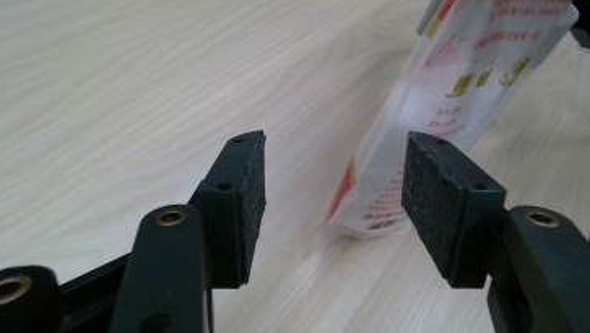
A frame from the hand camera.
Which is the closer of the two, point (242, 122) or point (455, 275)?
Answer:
point (455, 275)
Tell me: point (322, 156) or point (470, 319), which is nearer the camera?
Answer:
point (470, 319)
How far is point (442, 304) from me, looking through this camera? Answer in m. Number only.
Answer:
0.205
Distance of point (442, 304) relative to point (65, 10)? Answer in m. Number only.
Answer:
0.383
